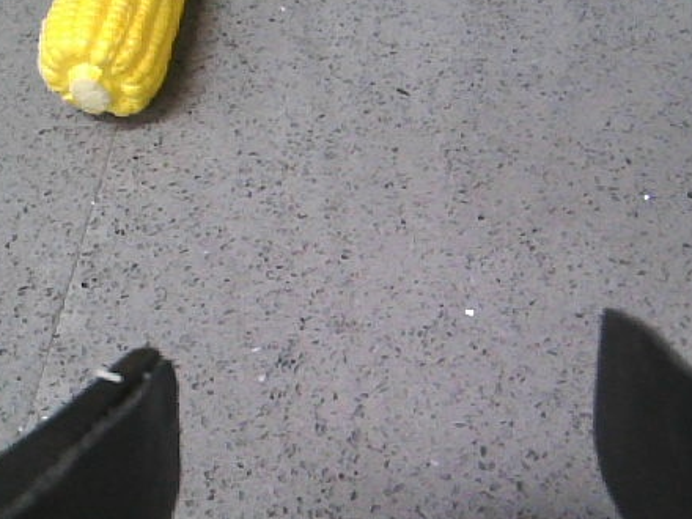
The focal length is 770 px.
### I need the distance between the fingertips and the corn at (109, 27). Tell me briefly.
Roughly 9 inches.

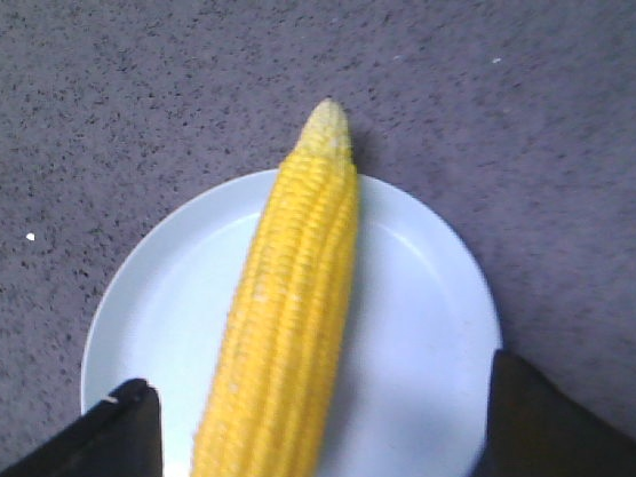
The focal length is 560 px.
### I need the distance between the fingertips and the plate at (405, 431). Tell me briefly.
Roughly 5 inches.

